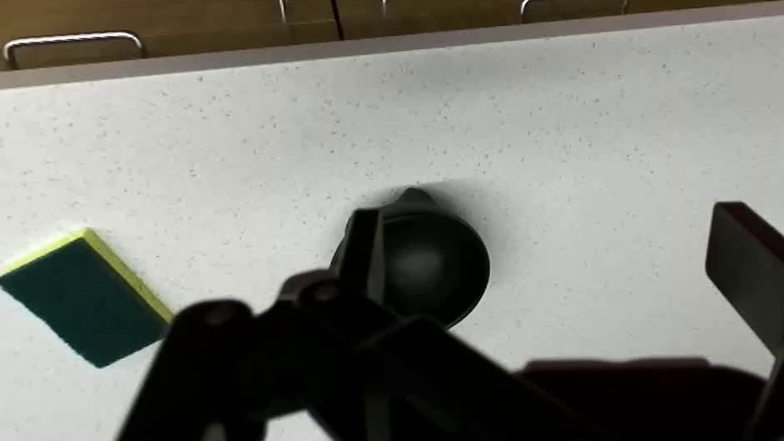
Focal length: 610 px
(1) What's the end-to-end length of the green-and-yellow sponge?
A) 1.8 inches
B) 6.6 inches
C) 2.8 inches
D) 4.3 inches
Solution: D
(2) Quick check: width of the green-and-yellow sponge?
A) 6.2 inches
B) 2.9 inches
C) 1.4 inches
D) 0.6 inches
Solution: B
